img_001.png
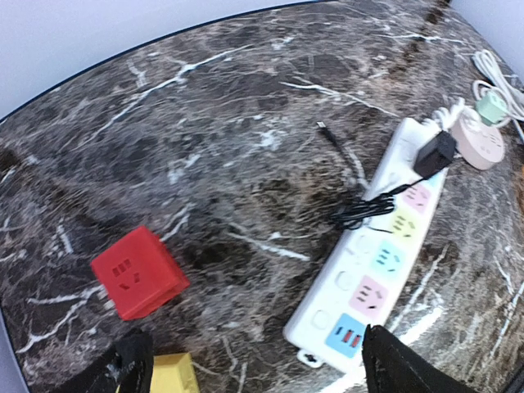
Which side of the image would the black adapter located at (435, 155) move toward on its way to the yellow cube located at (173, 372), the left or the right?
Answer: Left.
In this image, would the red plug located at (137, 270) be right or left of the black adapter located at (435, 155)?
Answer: Left.
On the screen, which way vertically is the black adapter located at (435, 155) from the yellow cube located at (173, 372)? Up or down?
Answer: Up.
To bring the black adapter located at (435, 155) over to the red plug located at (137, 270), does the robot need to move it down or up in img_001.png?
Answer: Down.
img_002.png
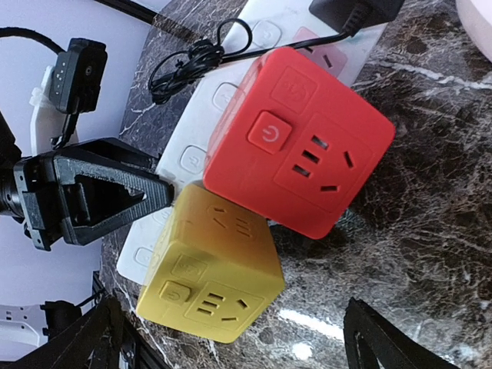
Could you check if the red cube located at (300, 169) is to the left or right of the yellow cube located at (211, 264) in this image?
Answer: Right.
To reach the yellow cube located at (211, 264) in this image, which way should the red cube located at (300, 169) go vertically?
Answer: Down.
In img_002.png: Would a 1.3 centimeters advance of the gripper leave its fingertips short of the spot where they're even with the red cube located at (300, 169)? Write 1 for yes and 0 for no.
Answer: 1
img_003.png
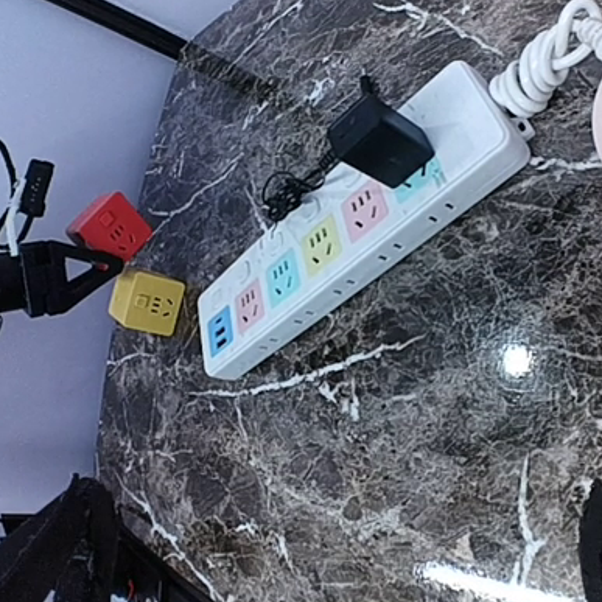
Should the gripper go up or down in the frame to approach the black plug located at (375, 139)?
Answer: Up.
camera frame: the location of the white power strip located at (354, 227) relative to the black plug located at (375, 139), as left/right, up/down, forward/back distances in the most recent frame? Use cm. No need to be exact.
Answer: Left by 1 centimeter, down by 4 centimeters, forward by 6 centimeters.
